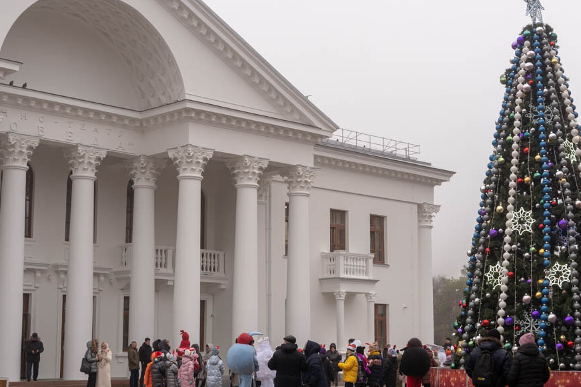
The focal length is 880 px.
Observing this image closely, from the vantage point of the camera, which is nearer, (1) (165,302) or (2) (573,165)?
(2) (573,165)

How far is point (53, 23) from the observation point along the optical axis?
99.3 feet

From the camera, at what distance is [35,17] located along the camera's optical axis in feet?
97.4

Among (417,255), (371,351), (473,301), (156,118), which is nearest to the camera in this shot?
(473,301)

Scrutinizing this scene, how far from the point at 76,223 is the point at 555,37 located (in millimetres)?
16870

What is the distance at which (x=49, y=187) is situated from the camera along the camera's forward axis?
30.8 metres

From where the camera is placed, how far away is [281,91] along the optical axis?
104 ft

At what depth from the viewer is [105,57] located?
3149cm

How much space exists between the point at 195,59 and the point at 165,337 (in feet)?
35.2

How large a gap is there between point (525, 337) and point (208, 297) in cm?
2382

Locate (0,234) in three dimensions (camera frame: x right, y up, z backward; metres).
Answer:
(-8.86, -1.25, -27.06)

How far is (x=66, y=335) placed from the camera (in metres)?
28.4

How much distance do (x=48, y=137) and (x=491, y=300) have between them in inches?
664

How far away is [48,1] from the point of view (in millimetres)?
28734

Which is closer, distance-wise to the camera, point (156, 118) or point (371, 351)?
point (371, 351)

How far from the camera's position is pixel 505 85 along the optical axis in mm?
18118

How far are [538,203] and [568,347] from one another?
270 cm

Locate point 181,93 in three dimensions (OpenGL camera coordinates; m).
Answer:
(-3.65, 3.32, -29.63)

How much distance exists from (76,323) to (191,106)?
7.92 meters

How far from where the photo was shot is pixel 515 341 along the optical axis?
15889 millimetres

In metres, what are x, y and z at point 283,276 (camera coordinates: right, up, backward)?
(-0.27, -3.36, -35.74)

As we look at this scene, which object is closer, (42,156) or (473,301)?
(473,301)

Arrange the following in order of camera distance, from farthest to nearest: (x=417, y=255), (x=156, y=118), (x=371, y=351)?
(x=417, y=255), (x=156, y=118), (x=371, y=351)
